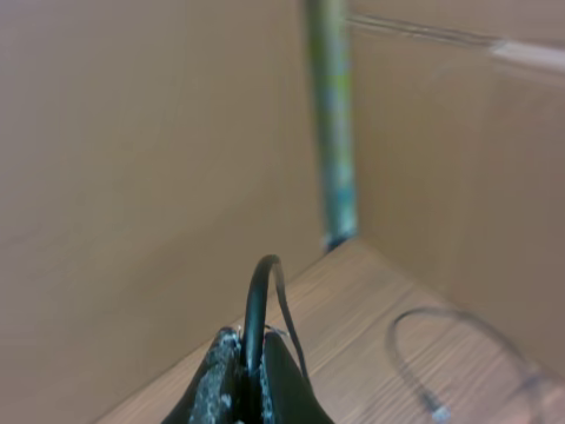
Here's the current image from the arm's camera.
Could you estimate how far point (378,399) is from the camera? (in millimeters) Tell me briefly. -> Point (378,399) is at a depth of 581 millimetres.
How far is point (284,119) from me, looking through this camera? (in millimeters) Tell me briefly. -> Point (284,119) has a depth from the camera of 562 millimetres.
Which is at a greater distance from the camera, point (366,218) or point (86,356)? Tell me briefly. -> Between point (366,218) and point (86,356), the more distant from the lens is point (366,218).
